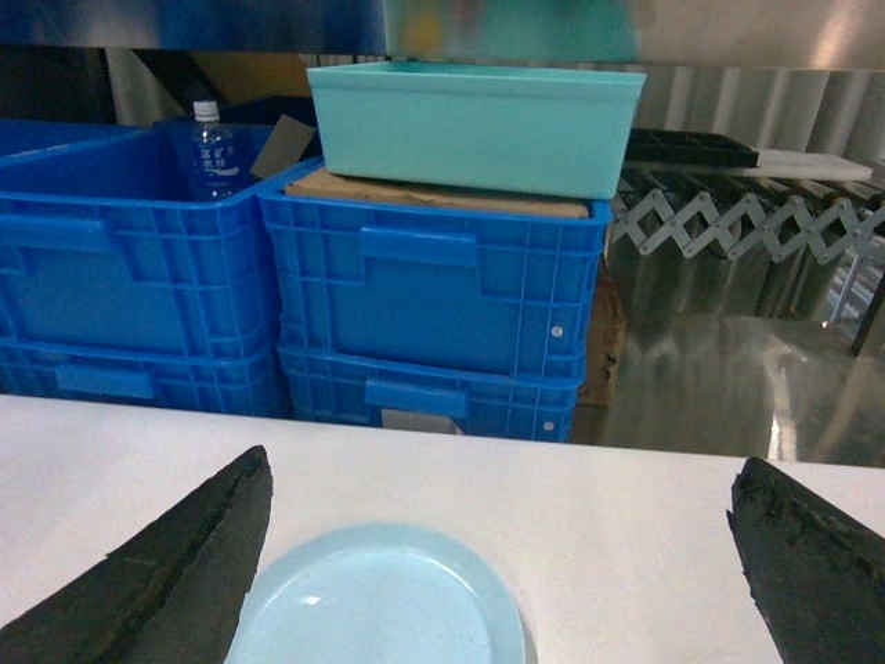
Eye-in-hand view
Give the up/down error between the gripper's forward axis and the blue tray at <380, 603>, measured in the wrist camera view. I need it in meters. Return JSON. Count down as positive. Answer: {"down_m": 0.265}
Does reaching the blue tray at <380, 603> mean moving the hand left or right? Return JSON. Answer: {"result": "left"}
